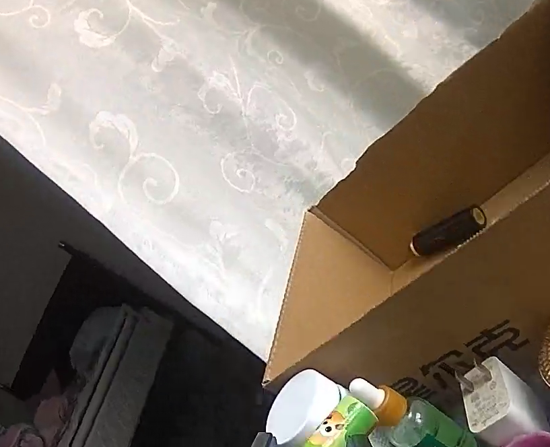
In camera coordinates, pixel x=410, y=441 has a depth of 26 cm.
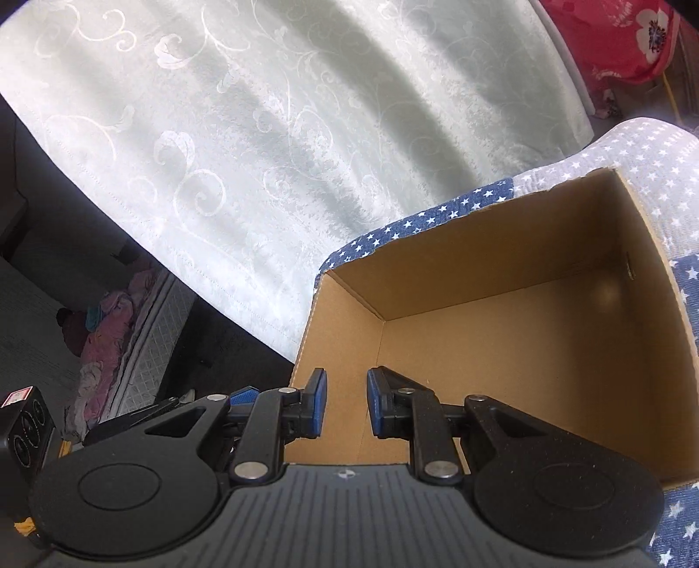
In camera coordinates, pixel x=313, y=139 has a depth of 53 cm.
